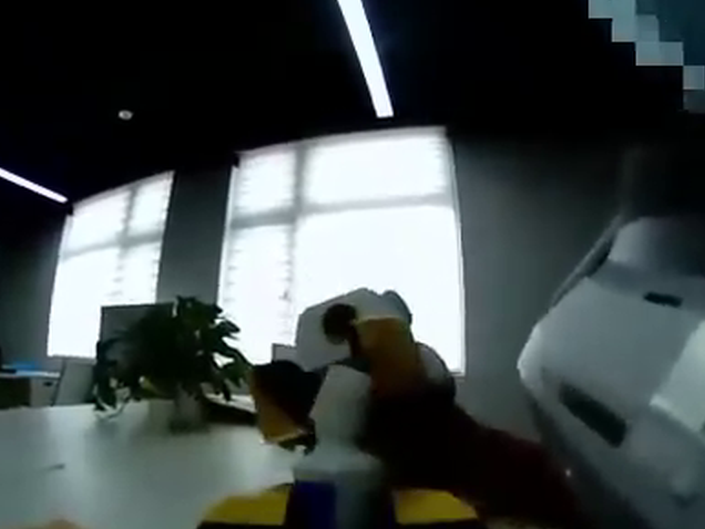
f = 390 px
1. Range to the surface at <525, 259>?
About 2.5 metres.
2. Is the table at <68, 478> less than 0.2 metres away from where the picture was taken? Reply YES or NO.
NO.
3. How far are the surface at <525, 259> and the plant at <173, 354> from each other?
About 2.3 metres.
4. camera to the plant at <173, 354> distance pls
About 1.0 metres.
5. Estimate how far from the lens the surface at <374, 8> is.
About 2.2 metres.
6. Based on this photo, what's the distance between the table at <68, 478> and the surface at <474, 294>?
About 2.5 metres.
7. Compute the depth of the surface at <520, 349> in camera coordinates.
About 2.4 metres.
